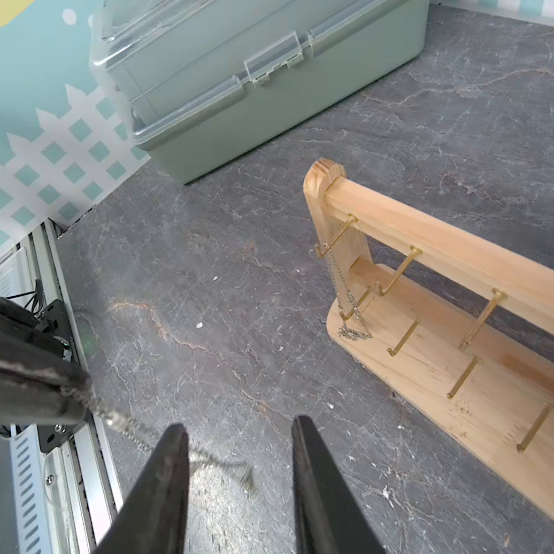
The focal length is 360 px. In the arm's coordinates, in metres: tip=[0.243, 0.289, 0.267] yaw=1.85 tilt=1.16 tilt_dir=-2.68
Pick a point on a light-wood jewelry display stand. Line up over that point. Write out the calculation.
Light-wood jewelry display stand: at (508, 294)
Going straight down, the gripper lands at: (360, 516)
Error right in the picture: about 0.099 m
Error up in the picture: about 0.066 m
Picture right, in the arm's axes = (cos(yaw), sin(yaw)) = (cos(1.85), sin(1.85)) = (-0.276, 0.961)
Picture up, in the arm's axes = (-sin(yaw), cos(yaw)) = (-0.961, -0.276)
Move = error right * picture right + error up * picture up = 0.099 * (-0.276, 0.961) + 0.066 * (-0.961, -0.276) = (-0.091, 0.077) m
Goal = tip + move = (0.243, 0.289) + (-0.091, 0.077) = (0.152, 0.366) m
Length of the move = sqrt((-0.091)^2 + 0.077^2) = 0.119 m
Already lined up (within 0.02 m)? 0.119 >= 0.02, so no
